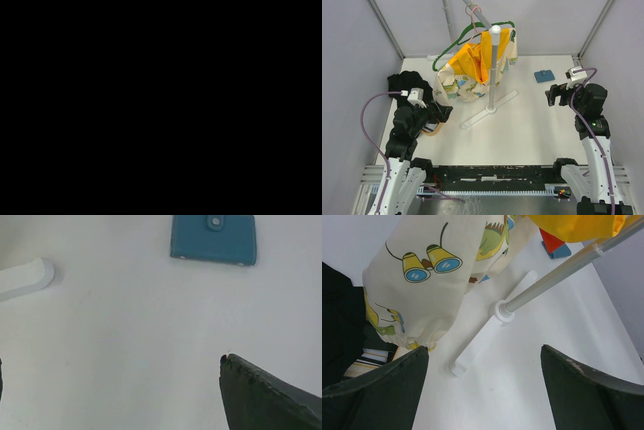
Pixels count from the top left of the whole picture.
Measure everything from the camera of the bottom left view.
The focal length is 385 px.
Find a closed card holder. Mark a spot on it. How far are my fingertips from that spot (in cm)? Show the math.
Where the fingertips would meet: pixel (109, 361), depth: about 15.0 cm
Closed card holder: pixel (214, 235), depth: about 47.7 cm
Ahead = object depth - fingertip depth = 47.7 - 15.0 = 32.7 cm
Right of the fingertips: about 12.7 cm
Down from the fingertips: about -12.0 cm
Total distance = sqrt(ahead^2 + right^2 + down^2) = sqrt(32.7^2 + 12.7^2 + (-12.0)^2) = 37.1 cm
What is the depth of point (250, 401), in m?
0.12
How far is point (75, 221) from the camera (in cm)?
49.8
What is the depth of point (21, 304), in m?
0.45
